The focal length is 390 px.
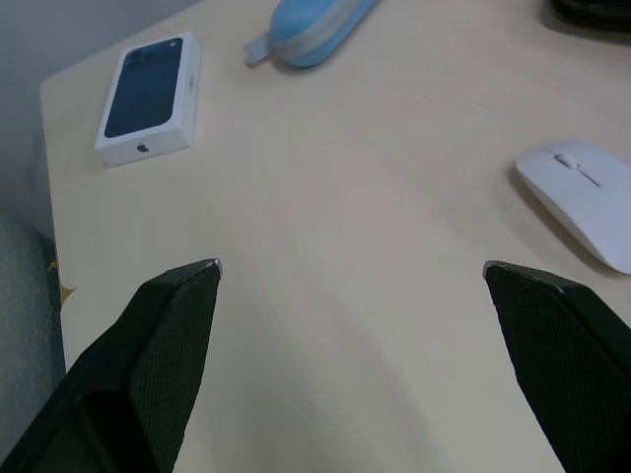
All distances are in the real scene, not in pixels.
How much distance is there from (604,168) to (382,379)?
0.199 meters

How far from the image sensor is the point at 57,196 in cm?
41.4

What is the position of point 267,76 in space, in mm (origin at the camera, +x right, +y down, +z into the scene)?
(-55, -177, 430)

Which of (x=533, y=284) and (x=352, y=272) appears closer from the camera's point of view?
(x=533, y=284)

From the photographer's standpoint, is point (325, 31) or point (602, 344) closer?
point (602, 344)

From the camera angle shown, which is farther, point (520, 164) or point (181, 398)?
point (520, 164)

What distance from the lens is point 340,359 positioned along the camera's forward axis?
234 mm

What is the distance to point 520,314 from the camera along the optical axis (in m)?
0.086

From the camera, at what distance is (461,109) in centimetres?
33.4

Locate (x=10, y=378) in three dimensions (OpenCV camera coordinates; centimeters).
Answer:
(-22.7, 10.6, 28.4)

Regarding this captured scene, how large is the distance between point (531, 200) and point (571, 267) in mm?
55

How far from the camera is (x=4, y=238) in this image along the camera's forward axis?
14.41 inches

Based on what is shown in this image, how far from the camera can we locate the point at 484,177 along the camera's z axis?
28.5 centimetres

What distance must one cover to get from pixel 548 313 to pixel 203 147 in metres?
0.370

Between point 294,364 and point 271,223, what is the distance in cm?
11.9

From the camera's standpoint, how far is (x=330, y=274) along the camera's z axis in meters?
0.272

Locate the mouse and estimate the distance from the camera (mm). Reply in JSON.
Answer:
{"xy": [581, 198], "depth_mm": 244}

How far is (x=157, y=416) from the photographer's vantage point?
63mm
